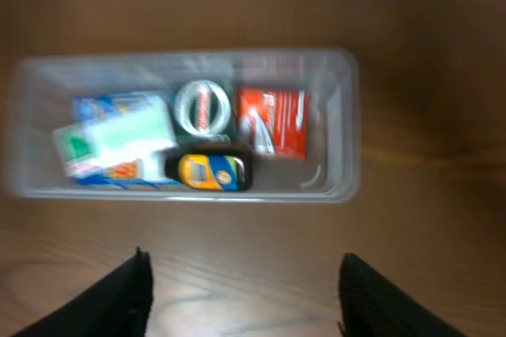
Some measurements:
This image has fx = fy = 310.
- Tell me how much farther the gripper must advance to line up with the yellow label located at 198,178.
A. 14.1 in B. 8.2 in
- B
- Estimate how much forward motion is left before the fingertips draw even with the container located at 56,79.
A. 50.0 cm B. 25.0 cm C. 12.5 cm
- B
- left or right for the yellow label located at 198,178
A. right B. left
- B
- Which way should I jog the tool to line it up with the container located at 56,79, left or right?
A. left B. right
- A
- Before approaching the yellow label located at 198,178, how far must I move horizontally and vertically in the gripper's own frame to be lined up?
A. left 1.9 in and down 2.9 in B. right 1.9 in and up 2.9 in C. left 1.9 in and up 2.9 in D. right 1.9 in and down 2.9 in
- A
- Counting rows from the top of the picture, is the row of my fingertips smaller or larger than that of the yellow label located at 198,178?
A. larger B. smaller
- A
